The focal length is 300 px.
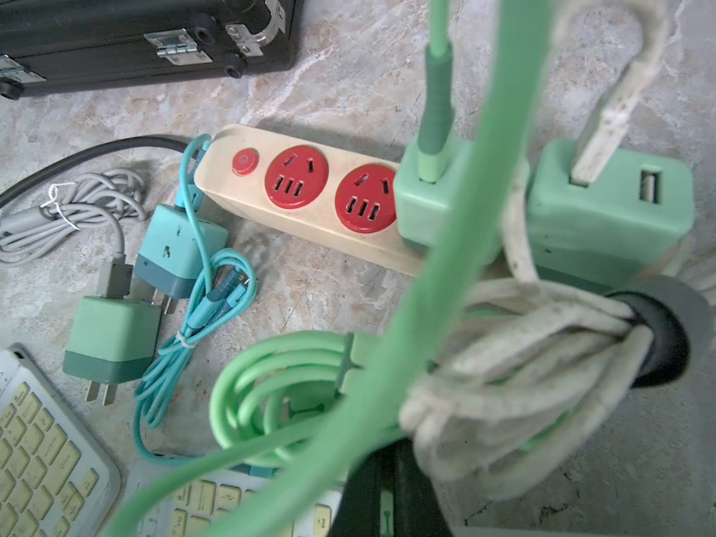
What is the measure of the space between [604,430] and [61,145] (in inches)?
16.93

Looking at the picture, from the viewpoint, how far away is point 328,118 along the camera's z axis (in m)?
0.209

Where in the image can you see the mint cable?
(458, 260)

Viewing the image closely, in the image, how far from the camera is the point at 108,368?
0.191 m

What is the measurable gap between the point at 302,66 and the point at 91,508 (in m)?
0.302

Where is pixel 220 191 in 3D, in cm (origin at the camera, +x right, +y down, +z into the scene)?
(-8.0, -4.2, 18.5)

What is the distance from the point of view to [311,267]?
0.192 m

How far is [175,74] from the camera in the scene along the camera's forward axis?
0.239 meters

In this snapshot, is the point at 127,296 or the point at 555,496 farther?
the point at 127,296

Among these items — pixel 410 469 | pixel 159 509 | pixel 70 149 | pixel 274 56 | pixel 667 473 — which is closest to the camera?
pixel 410 469

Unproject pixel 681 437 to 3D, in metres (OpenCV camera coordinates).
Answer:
(0.147, 0.072, 0.125)

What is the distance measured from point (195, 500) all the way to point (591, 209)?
0.237 meters

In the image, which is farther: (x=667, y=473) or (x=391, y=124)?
(x=391, y=124)

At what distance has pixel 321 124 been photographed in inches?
8.25

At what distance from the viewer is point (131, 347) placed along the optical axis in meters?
0.195

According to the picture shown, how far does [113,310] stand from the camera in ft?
0.642

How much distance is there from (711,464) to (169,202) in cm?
33.8

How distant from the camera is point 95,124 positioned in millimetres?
273
